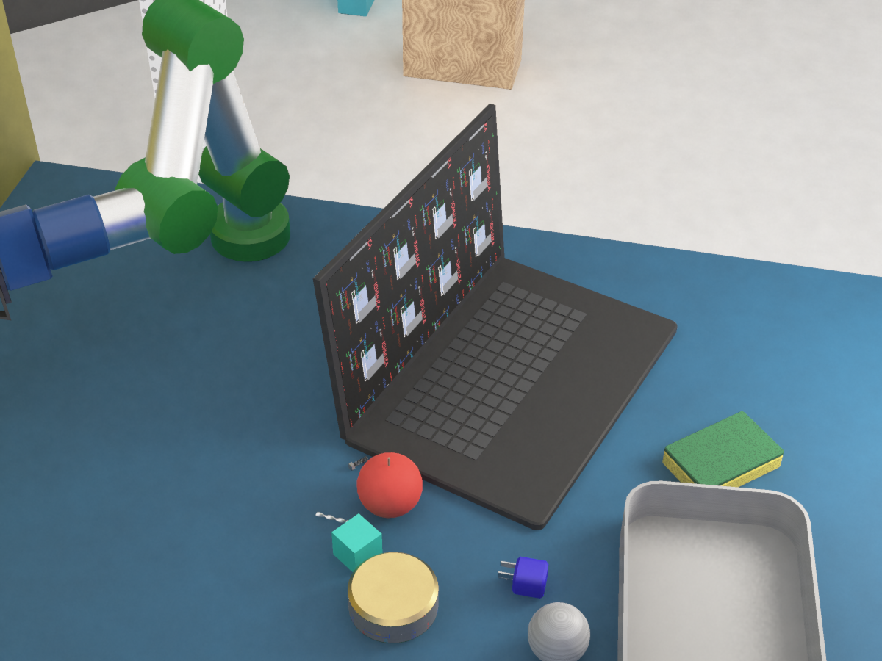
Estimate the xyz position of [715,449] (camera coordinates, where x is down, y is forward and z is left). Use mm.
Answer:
(124, 1410, -284)

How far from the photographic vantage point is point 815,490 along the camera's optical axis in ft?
4.607

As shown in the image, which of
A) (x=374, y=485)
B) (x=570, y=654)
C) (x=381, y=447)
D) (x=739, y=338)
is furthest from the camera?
(x=739, y=338)

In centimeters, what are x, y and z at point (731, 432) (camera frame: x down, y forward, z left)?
(10.7, 142.9, -30.5)

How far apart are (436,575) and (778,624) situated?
32.6 centimetres

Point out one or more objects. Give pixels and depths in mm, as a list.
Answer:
- plug [527,576]: 1286 mm
- block [356,542]: 1307 mm

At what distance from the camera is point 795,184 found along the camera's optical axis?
2870 mm

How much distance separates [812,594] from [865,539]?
0.137m

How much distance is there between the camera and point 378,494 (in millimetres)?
1335

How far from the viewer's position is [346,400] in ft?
4.629

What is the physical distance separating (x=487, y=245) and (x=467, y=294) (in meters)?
0.063

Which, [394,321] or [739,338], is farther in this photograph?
[739,338]

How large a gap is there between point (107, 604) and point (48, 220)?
39.0cm

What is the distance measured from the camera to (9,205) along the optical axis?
5.722 feet

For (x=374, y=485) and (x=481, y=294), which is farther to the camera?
(x=481, y=294)

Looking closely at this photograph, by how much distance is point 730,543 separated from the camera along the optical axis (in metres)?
1.349

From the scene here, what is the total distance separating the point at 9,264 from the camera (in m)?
1.384

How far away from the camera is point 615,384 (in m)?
1.498
